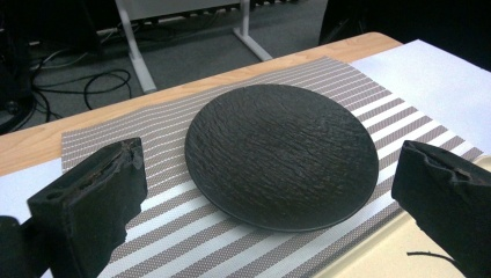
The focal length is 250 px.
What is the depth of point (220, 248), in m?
0.22
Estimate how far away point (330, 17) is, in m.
1.38
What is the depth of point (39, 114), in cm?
125.2
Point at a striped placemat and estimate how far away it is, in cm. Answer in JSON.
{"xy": [187, 242], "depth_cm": 22.2}
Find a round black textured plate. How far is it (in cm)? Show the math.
Pixel: (281, 160)
Edge pixels: (187, 139), (377, 177)
Size in pixels = √((377 − 187)² + (177 − 139)²) = 194 px
Actual size ≈ 20.1 cm
Depth = focal length × actual size ÷ size in pixels = 250 × 20.1 ÷ 194 = 25.9 cm
